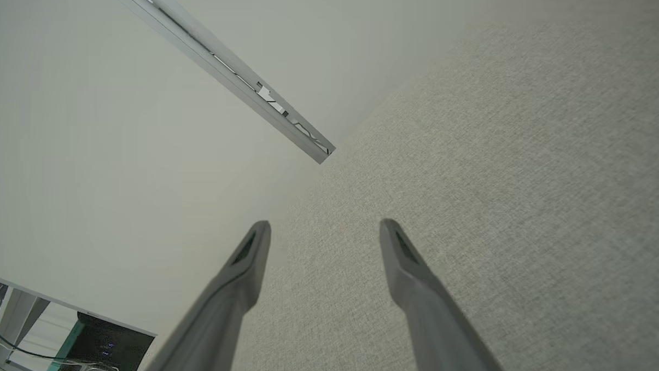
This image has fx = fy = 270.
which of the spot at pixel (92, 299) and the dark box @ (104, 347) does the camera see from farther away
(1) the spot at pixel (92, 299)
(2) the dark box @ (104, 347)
(2) the dark box @ (104, 347)
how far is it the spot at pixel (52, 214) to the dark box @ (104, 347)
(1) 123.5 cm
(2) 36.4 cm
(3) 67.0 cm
(1) 123.5 cm
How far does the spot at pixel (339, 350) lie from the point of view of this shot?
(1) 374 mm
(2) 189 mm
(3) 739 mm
(2) 189 mm
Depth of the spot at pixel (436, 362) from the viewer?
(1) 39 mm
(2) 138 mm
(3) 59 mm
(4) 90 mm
(3) 59 mm
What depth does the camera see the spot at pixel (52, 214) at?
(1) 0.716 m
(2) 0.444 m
(1) 0.716 m
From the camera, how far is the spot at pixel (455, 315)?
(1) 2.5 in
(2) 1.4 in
(1) 2.5 in
